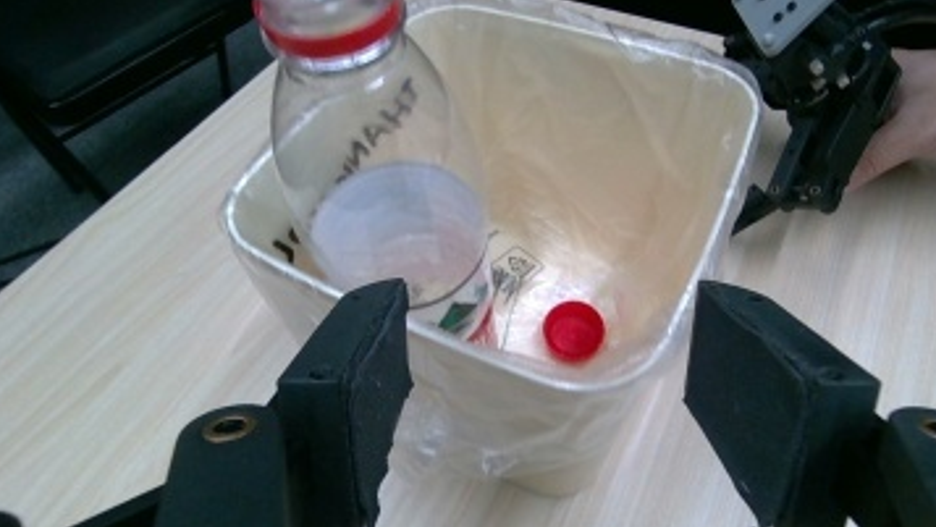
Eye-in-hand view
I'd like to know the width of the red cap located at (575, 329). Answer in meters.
about 0.035 metres
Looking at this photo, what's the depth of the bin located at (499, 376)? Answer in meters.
about 0.159 metres
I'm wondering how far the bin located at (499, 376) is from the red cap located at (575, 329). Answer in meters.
about 0.156 metres
